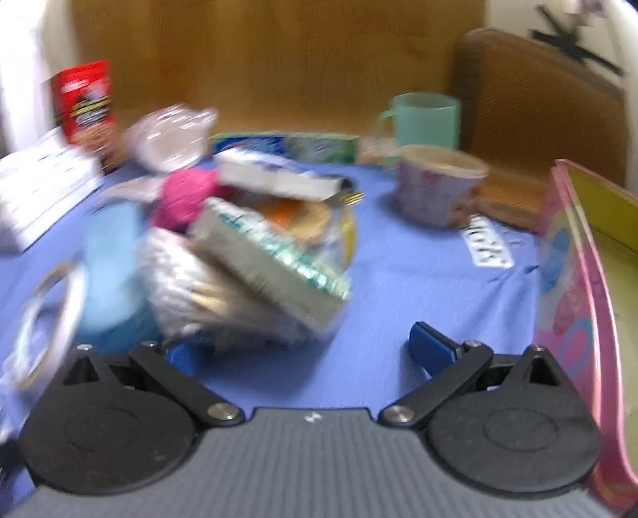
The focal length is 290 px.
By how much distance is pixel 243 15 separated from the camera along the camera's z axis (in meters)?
0.333

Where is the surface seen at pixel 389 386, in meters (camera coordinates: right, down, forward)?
(0.038, 0.062, 0.130)

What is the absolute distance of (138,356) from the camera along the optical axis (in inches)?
3.00

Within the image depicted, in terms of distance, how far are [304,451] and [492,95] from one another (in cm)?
43.5

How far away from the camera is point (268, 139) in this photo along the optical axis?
374mm

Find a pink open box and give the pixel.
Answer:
(590, 279)

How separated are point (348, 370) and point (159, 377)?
3.75 inches

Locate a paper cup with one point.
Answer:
(435, 187)

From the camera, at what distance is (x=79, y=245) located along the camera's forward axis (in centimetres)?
21.9

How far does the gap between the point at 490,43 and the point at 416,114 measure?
168 mm

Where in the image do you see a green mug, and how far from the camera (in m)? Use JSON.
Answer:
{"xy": [423, 120], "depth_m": 0.305}

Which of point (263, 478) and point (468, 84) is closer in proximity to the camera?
point (263, 478)

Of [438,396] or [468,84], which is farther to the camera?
[468,84]

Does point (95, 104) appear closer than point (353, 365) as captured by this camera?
No

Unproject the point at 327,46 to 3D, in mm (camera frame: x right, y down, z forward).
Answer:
(24, -302, 350)

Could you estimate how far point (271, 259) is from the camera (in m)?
0.103

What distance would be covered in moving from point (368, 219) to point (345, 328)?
4.39 inches

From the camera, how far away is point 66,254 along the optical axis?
0.209 m

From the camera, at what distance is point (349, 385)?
13.3 cm

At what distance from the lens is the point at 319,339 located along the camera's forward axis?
0.503ft
